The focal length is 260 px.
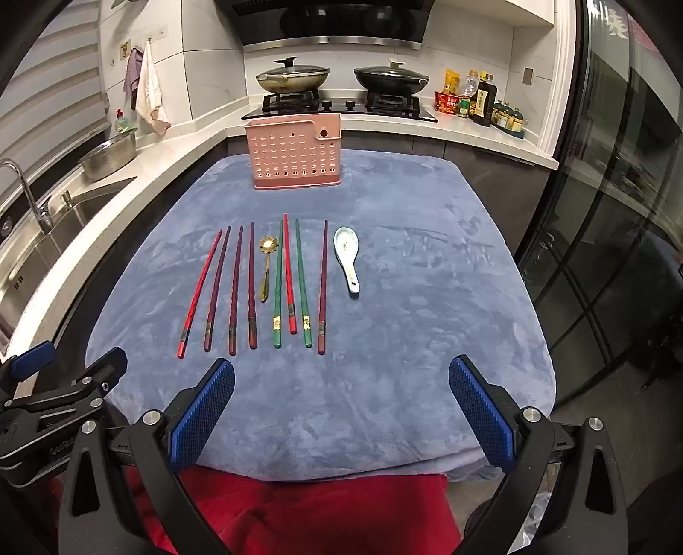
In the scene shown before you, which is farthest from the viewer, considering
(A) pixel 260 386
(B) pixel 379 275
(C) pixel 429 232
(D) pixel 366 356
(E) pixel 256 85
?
(E) pixel 256 85

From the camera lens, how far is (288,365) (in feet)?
0.890

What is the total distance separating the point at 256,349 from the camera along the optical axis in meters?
0.283

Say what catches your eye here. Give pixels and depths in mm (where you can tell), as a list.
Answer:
- white ceramic spoon (348, 261): 364 mm
- gold spoon (266, 269): 364 mm
- pink perforated utensil holder (295, 150): 455 mm
- blue cloth (427, 299): 329 mm
- glass door (619, 214)

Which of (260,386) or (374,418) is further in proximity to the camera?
(260,386)

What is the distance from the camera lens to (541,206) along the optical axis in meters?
0.918

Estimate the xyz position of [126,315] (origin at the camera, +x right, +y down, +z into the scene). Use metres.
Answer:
(-0.333, 0.043, 0.305)

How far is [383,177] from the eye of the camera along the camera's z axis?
553 millimetres

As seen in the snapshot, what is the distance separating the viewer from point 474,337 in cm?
29.1

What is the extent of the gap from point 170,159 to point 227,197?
303mm

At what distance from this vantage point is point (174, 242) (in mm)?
410

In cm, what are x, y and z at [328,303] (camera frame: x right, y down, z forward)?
(-1.8, 2.0, 32.6)

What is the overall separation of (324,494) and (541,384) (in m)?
0.275

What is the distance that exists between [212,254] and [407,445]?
37.7cm

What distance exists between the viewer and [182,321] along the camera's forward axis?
0.999ft

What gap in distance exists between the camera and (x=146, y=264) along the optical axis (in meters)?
0.376

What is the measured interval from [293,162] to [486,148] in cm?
73.1

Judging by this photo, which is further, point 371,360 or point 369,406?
point 371,360
